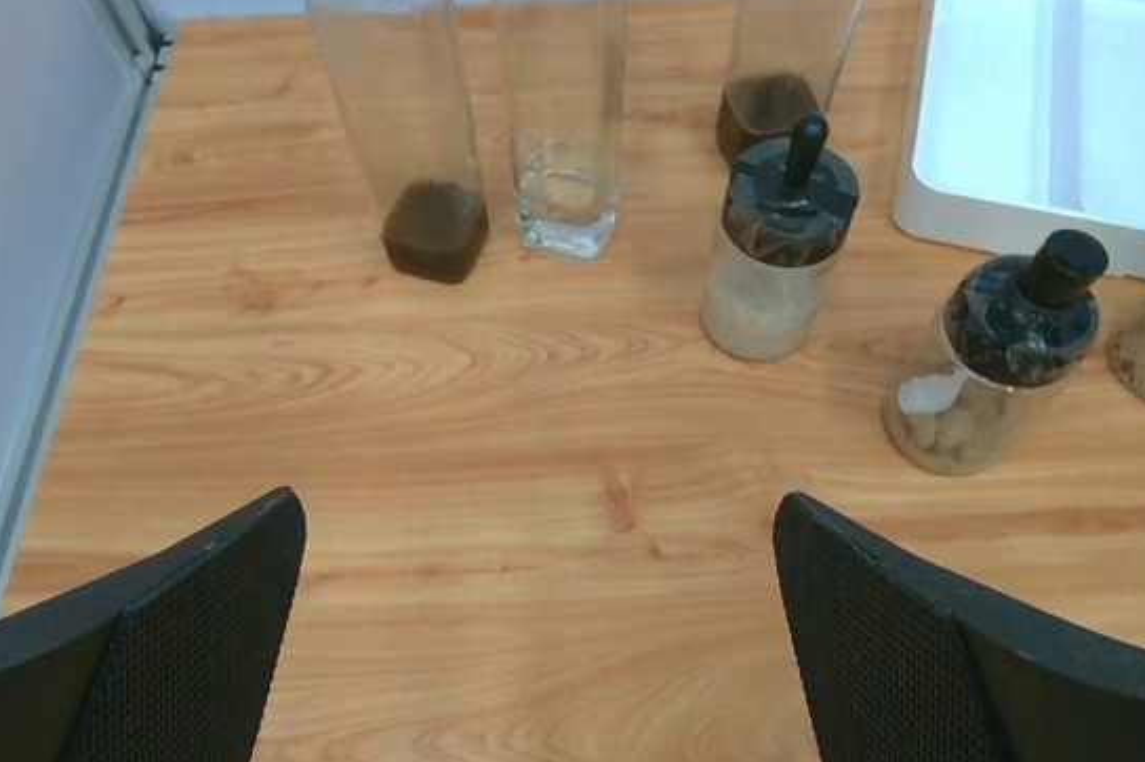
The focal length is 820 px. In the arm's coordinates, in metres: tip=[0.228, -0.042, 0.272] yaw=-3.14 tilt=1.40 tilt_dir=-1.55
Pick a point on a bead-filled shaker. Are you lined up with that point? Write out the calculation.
Bead-filled shaker: pixel (794, 192)
Spot straight below the gripper: (576, 743)
Error right in the picture ≈ 0.106 m
Error up in the picture ≈ 0.223 m
Picture right, in the arm's axes = (cos(yaw), sin(yaw)) = (cos(-3.14), sin(-3.14)) = (-1.000, -0.002)
Picture up, in the arm's axes = (-sin(yaw), cos(yaw)) = (0.002, -1.000)
Move = error right × picture right + error up × picture up = 0.106 × (-1.000, -0.002) + 0.223 × (0.002, -1.000) = (-0.106, -0.223) m
New position = tip + move = (0.228, -0.042) + (-0.106, -0.223) = (0.122, -0.265) m
Length of the move = √((-0.106)² + (-0.223)²) = 0.247 m
Lined up (within 0.02 m)? 0.247 ≥ 0.02, so no
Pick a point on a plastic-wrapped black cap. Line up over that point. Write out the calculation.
Plastic-wrapped black cap: pixel (1070, 262)
Spot straight below the gripper: (576, 743)
Error right in the picture ≈ 0.197 m
Error up in the picture ≈ 0.154 m
Picture right, in the arm's axes = (cos(yaw), sin(yaw)) = (cos(-3.14), sin(-3.14)) = (-1.000, -0.002)
Picture up, in the arm's axes = (-sin(yaw), cos(yaw)) = (0.002, -1.000)
Move = error right × picture right + error up × picture up = 0.197 × (-1.000, -0.002) + 0.154 × (0.002, -1.000) = (-0.197, -0.154) m
New position = tip + move = (0.228, -0.042) + (-0.197, -0.154) = (0.031, -0.196) m
Length of the move = √((-0.197)² + (-0.154)²) = 0.250 m
Already lined up (within 0.02 m)? 0.250 ≥ 0.02, so no
